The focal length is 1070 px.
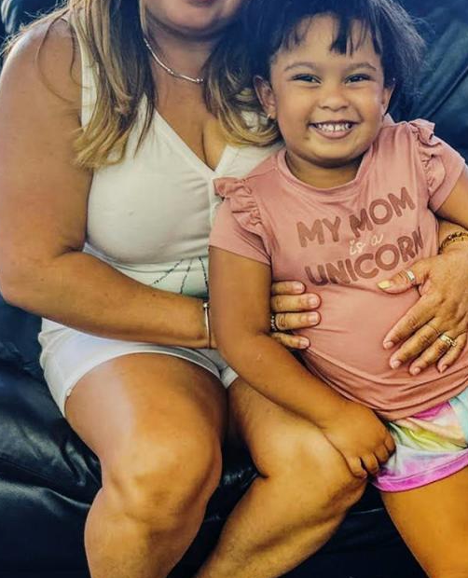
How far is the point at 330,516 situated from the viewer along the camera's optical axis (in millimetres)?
1480

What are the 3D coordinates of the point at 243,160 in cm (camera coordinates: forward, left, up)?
(157, -1, 19)

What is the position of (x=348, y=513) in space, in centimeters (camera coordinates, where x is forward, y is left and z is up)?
(156, -17, -33)

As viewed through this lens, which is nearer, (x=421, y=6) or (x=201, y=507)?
(x=201, y=507)

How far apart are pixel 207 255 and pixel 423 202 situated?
34 centimetres

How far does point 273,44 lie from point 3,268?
490 millimetres

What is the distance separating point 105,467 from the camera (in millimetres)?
1466

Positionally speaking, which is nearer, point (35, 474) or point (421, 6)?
point (35, 474)

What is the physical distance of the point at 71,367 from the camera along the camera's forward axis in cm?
159

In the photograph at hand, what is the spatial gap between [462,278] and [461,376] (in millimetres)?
135

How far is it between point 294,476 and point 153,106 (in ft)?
1.84

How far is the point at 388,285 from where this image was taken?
1457 millimetres

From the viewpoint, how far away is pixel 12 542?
5.29ft

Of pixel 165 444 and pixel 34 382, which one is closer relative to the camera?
pixel 165 444

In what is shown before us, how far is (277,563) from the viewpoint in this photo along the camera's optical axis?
4.97 ft

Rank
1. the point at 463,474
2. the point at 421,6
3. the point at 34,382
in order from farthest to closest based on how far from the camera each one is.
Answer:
1. the point at 421,6
2. the point at 34,382
3. the point at 463,474

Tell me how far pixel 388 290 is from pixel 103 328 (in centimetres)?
41

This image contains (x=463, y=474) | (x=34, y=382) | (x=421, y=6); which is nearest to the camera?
(x=463, y=474)

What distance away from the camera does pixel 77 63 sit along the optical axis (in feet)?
5.07

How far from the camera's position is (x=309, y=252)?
4.82 feet

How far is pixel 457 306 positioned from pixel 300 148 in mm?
303

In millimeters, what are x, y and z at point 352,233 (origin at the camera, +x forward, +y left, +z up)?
(1472, -163, 76)

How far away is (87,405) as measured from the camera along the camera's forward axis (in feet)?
5.01
